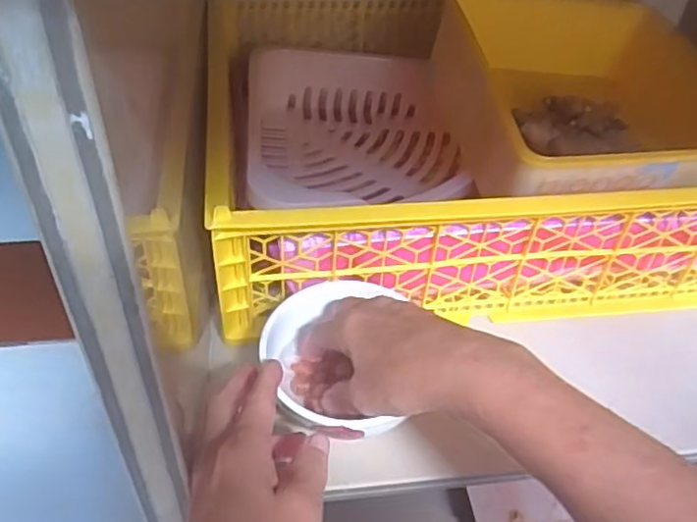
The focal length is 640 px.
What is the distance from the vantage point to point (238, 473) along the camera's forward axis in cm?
30.3

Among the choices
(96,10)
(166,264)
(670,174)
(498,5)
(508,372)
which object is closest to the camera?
(508,372)

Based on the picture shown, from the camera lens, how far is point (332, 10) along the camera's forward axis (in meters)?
0.677

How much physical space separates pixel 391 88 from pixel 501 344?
42.4cm

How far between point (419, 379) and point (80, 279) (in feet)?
0.581

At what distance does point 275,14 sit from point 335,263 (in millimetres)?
343

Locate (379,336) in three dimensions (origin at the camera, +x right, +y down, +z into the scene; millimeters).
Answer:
(17, 42, 357)

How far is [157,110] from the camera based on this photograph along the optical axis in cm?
52.3

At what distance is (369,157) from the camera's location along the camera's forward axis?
0.637 meters

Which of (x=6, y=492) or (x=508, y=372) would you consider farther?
(x=6, y=492)

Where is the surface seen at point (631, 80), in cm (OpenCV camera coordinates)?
(28.4, -18.1, 64.3)

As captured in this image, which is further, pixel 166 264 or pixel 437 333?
pixel 166 264

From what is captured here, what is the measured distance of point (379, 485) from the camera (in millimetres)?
415

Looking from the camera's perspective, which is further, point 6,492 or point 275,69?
point 6,492

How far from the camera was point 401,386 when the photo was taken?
1.113ft

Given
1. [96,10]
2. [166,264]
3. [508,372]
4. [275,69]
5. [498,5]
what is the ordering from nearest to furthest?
[508,372], [166,264], [96,10], [275,69], [498,5]

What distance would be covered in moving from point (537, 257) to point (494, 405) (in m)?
0.219

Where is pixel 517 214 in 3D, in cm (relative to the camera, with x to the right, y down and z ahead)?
(11.9, -3.3, 45.2)

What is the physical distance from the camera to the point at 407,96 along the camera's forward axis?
2.277 ft

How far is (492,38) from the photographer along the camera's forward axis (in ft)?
2.455

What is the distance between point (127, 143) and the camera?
486mm

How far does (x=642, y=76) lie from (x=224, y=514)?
568 millimetres

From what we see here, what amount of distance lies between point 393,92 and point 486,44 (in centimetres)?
14.8
